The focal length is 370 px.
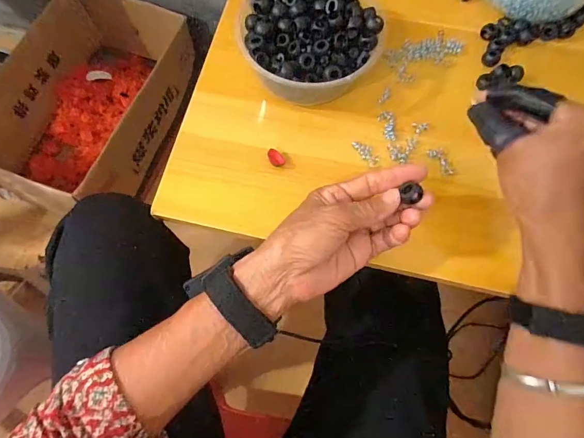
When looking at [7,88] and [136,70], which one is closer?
[7,88]

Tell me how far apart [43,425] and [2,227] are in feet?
2.724

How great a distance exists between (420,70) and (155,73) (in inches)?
22.81

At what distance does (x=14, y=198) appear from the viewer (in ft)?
2.847

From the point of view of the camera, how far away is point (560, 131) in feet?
0.887

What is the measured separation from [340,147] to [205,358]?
0.236 metres

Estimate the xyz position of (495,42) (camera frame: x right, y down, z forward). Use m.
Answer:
(0.226, -0.197, 0.426)

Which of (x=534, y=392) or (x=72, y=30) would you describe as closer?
(x=534, y=392)

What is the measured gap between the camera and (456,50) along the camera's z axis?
426mm

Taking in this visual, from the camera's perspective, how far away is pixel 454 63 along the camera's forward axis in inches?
16.54

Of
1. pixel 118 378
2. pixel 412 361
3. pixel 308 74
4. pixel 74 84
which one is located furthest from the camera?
pixel 74 84

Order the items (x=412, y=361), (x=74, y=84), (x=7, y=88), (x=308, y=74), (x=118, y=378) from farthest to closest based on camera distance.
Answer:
(x=74, y=84) > (x=7, y=88) > (x=412, y=361) > (x=308, y=74) > (x=118, y=378)

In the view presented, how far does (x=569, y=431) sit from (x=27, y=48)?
111.3 centimetres

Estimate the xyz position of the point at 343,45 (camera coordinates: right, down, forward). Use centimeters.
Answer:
(4.9, -16.8, 35.9)

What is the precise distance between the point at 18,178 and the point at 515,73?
98.0cm

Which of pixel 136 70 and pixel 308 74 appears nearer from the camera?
pixel 308 74

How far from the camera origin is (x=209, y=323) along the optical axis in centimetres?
26.7

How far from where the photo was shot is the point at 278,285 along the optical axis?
269 millimetres

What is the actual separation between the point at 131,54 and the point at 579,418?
108.4 cm

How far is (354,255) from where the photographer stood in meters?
0.299

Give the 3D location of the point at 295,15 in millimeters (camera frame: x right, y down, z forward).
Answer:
(2, -200, 361)

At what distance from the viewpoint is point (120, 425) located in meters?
0.249

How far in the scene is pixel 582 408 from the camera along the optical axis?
0.262 m
